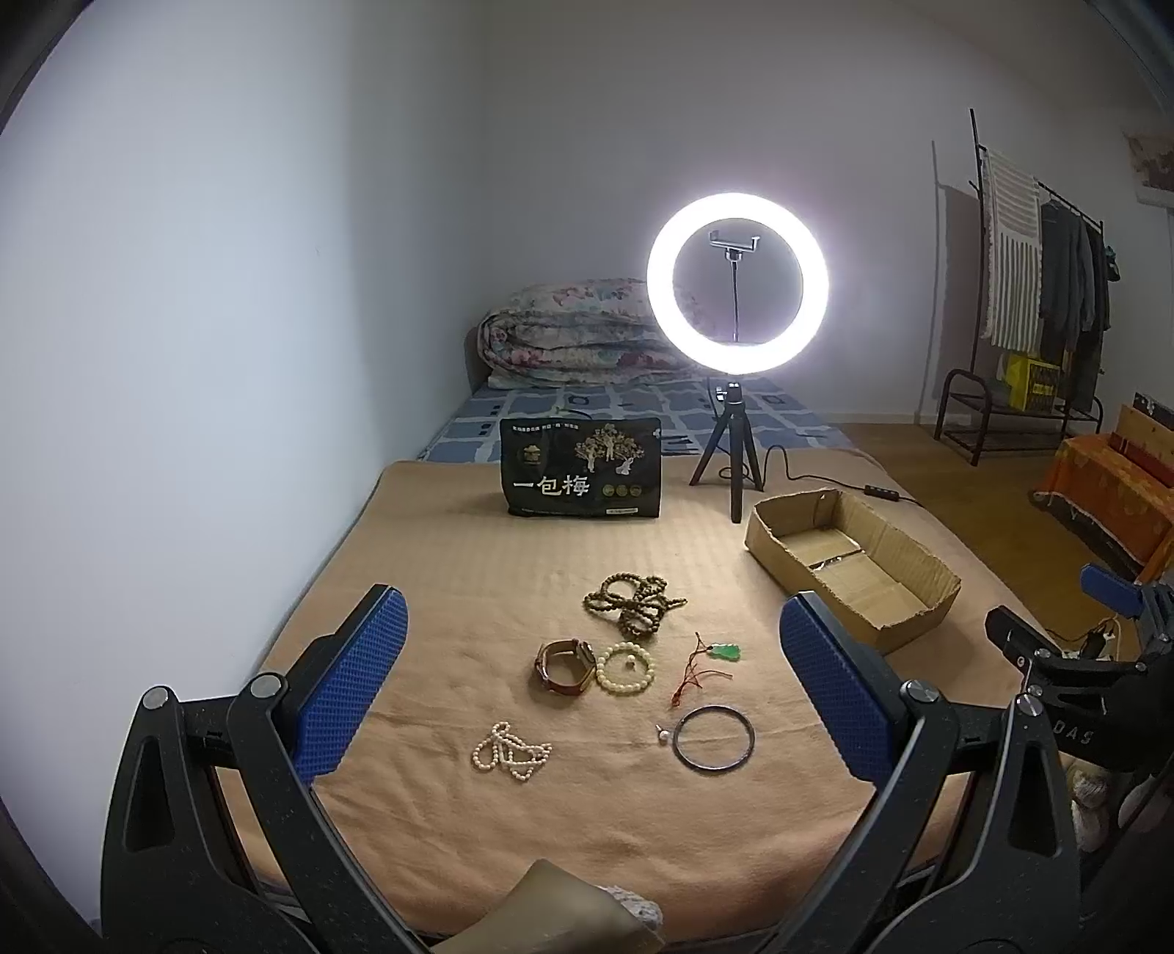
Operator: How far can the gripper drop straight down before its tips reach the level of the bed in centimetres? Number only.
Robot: 27.1
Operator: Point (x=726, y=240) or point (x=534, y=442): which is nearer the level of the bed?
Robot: point (x=534, y=442)
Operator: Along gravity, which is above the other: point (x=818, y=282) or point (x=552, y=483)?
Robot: point (x=818, y=282)
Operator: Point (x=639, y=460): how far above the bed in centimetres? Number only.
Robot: 8.9
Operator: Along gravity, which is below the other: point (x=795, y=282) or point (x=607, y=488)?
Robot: point (x=607, y=488)
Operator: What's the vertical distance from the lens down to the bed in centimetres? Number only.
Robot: 35.5
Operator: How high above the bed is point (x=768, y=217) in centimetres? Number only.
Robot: 44.6
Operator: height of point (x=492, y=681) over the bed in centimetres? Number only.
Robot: 0.0
